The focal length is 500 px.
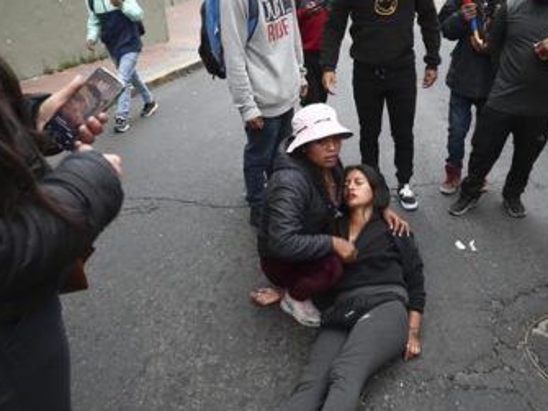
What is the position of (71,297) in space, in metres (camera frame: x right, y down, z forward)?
(-1.17, 0.54, 3.01)

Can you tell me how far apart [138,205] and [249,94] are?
4.81 ft

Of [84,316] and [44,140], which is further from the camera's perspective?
[84,316]

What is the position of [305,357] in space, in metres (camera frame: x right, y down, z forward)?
(0.16, 0.76, 2.44)

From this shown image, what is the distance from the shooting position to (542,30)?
10.3 ft

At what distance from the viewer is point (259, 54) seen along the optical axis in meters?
3.30

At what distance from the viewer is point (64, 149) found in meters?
1.60

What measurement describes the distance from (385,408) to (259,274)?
4.15 feet

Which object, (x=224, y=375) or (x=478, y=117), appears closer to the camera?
(x=224, y=375)

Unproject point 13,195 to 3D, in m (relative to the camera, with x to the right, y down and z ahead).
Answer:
(-0.50, -0.02, 1.04)

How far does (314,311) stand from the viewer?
257 cm

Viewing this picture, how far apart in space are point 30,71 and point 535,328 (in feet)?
25.9

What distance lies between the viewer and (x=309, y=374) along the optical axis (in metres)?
2.11

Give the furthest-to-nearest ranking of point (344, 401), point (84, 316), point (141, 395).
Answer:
point (84, 316) > point (141, 395) > point (344, 401)

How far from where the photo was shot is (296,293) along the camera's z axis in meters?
2.44

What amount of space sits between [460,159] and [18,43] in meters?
6.69

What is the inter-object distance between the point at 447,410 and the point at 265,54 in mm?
2357

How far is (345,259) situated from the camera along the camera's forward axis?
7.91 ft

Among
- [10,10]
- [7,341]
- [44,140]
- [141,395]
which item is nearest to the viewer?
[7,341]

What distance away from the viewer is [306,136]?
8.32 feet

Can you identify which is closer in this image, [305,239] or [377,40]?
[305,239]

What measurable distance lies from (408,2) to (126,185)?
2665 millimetres

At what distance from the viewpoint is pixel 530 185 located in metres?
4.14
